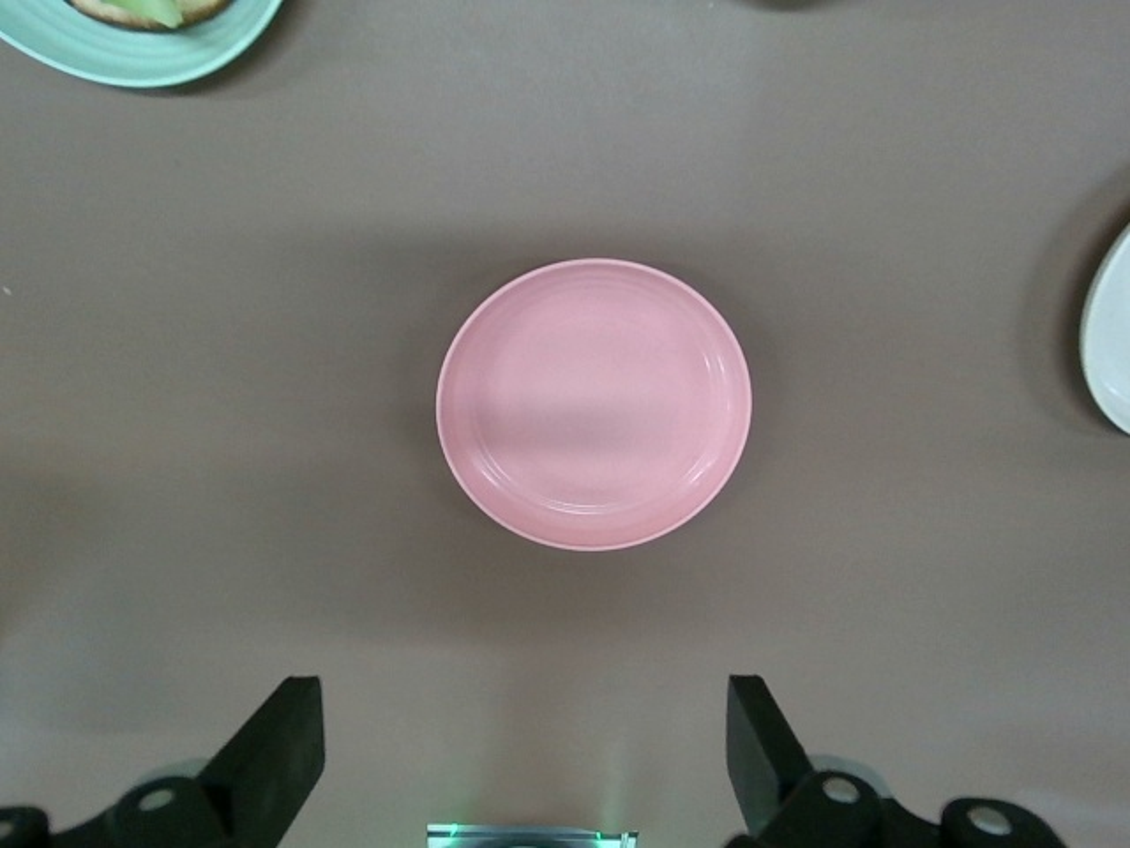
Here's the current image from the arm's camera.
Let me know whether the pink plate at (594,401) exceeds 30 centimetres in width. No
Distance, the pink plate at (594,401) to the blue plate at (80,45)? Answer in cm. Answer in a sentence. The Euclidean distance from the pink plate at (594,401) to the blue plate at (80,45) measures 34.0 centimetres.
